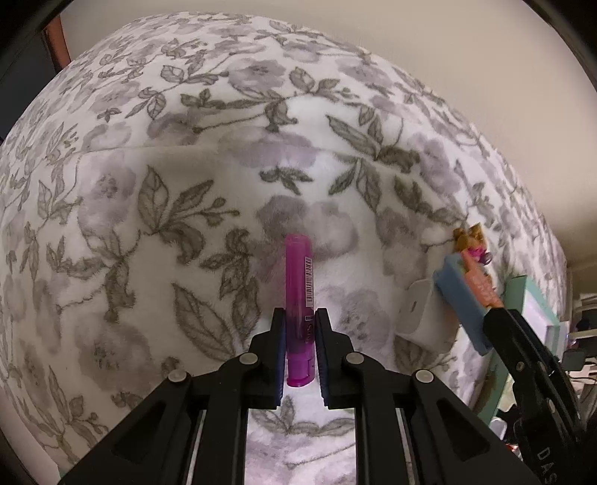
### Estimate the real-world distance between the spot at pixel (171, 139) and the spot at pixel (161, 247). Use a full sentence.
The distance from the spot at pixel (171, 139) to the spot at pixel (161, 247) is 9 cm.

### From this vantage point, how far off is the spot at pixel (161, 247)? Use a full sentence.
Measured from the camera, the spot at pixel (161, 247) is 13 cm away.

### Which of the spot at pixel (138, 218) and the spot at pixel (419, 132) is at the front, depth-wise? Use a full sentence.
From the camera's viewpoint, the closer of the spot at pixel (138, 218) and the spot at pixel (419, 132) is the spot at pixel (138, 218).

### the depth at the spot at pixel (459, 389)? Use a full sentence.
The spot at pixel (459, 389) is at a depth of 15 cm.

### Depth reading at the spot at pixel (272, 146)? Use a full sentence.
The distance from the camera to the spot at pixel (272, 146) comes out to 16 cm.

